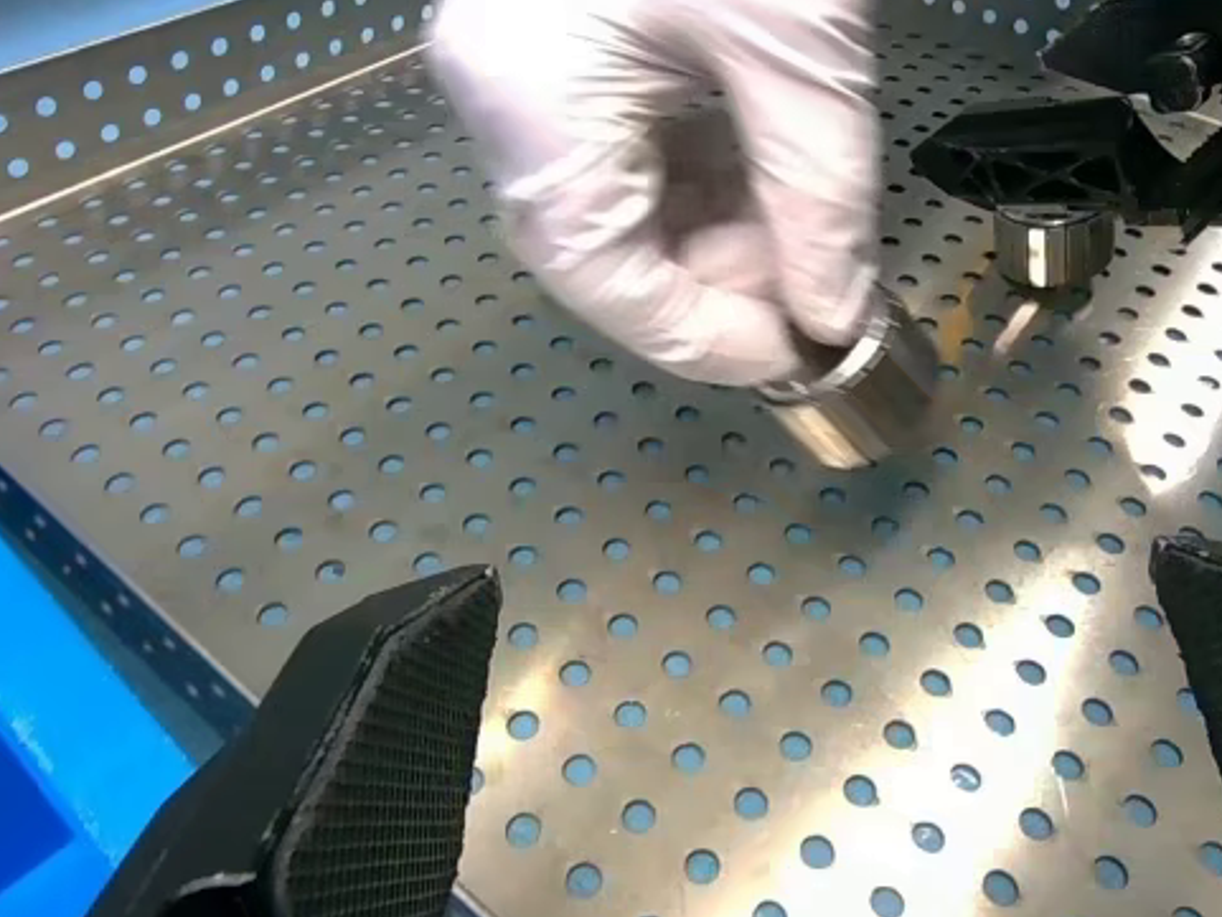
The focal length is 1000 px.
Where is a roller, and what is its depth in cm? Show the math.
Position in the image: (849, 400)
Edge pixels: (802, 443), (930, 339)
Size in the image = √((930 - 802)² + (443 - 339)²) = 165 px
Actual size ≈ 3.7 cm
Depth = focal length · actual size / size in the image = 1000 · 3.7 / 165 = 22.4 cm
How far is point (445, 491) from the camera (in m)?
0.245
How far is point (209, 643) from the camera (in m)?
0.211
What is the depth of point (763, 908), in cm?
18.0
